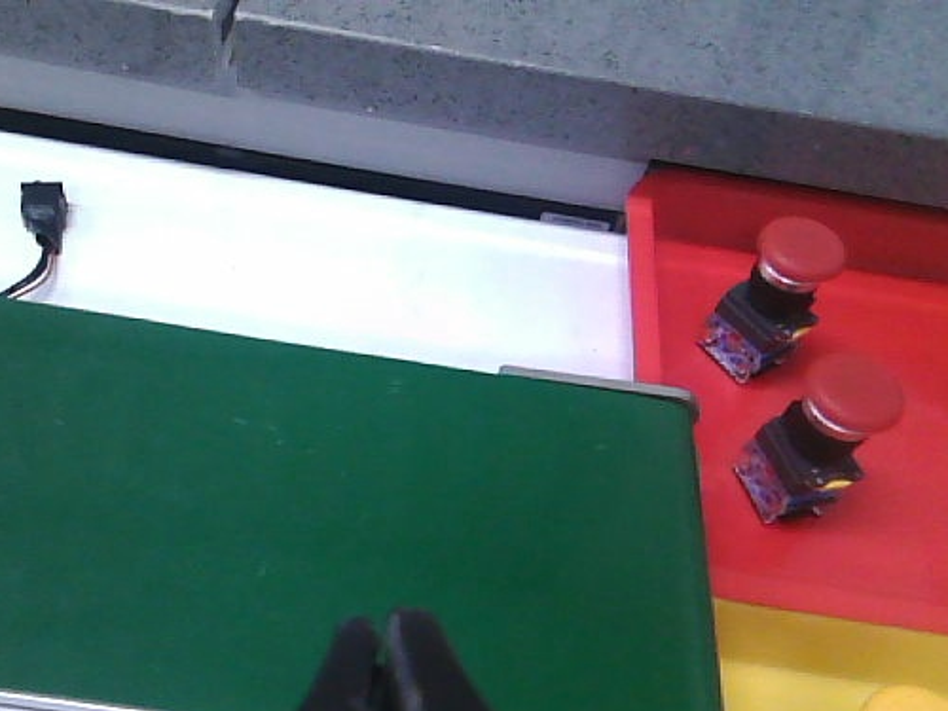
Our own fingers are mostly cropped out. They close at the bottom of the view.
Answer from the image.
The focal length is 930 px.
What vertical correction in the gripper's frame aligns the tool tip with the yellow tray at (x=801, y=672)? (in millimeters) It's 149 millimeters down.
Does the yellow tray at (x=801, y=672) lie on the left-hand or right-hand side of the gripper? It's right for the yellow tray at (x=801, y=672).
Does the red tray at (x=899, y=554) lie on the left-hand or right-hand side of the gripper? It's right for the red tray at (x=899, y=554).
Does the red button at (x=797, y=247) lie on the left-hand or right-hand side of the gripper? It's right for the red button at (x=797, y=247).
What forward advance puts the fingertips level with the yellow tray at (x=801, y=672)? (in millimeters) That'd be 219 millimeters.
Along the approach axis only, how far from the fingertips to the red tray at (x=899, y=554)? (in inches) Close to 11 inches.
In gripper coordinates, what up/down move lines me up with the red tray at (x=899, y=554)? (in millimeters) It's 124 millimeters down.
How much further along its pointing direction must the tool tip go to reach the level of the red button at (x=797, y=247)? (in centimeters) Around 32 centimeters forward.
